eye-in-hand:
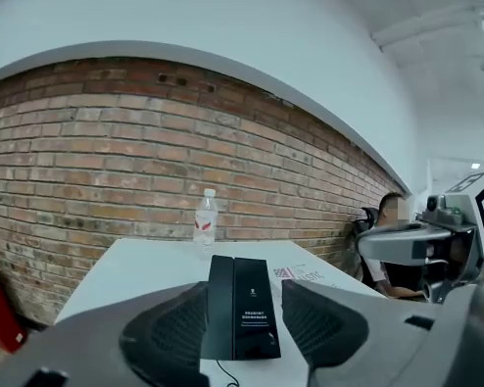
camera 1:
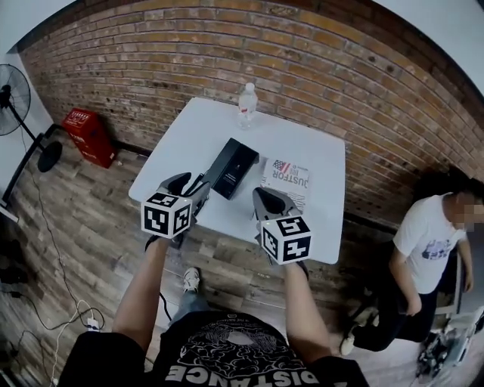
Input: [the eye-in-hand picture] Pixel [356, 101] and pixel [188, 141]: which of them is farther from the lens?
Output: pixel [356, 101]
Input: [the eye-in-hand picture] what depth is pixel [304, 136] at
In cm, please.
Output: roughly 74cm
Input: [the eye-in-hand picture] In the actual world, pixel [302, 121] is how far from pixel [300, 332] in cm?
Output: roughly 86cm
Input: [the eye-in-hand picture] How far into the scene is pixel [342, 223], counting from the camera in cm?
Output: roughly 95cm
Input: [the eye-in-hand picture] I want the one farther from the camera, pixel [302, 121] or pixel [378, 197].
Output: pixel [378, 197]
